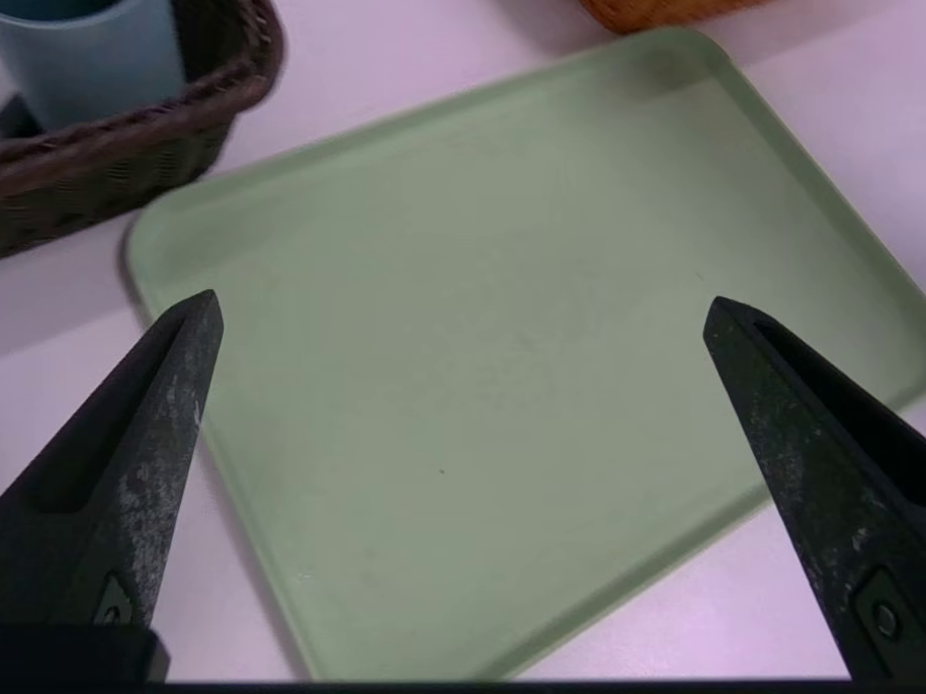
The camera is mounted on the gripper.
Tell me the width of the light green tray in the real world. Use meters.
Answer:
0.275
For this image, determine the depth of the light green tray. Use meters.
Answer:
0.336
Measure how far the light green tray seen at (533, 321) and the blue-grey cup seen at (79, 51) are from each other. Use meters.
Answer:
0.230
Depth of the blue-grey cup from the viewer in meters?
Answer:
0.232
